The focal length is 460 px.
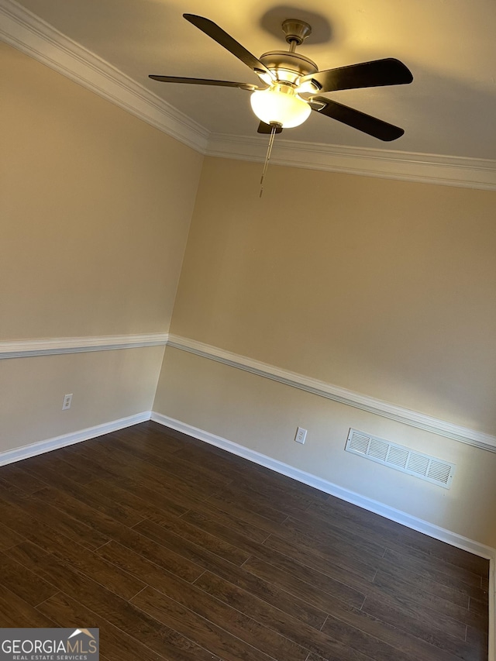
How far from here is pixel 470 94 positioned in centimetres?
207

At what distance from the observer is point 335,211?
3379 mm

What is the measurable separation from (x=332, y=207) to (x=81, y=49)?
1.86 meters

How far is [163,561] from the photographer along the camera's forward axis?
2320 mm

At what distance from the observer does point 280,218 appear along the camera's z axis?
140 inches

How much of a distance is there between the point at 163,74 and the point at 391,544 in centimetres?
317

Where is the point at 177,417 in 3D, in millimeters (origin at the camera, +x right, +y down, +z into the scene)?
(-603, 747, 3994)

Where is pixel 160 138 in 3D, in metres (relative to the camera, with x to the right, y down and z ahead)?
(-0.63, -1.38, 3.32)

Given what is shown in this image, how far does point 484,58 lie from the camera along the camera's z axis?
179cm

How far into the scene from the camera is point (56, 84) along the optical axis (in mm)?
2510

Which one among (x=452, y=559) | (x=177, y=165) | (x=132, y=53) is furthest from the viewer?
(x=177, y=165)

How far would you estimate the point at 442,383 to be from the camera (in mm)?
3096

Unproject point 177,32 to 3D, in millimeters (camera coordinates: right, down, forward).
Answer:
(-319, -1343, 2090)

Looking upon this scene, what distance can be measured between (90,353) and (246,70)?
80.4 inches

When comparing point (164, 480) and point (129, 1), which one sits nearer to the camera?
point (129, 1)

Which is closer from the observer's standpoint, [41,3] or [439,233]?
[41,3]

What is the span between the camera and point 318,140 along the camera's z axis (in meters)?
3.23

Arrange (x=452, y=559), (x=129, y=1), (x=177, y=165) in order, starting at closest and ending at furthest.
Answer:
(x=129, y=1) < (x=452, y=559) < (x=177, y=165)

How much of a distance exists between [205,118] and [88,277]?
1419 mm

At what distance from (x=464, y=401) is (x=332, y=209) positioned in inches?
63.2

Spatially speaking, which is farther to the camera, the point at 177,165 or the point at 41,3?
the point at 177,165

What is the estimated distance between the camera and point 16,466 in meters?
2.84

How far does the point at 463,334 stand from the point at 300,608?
6.31 ft
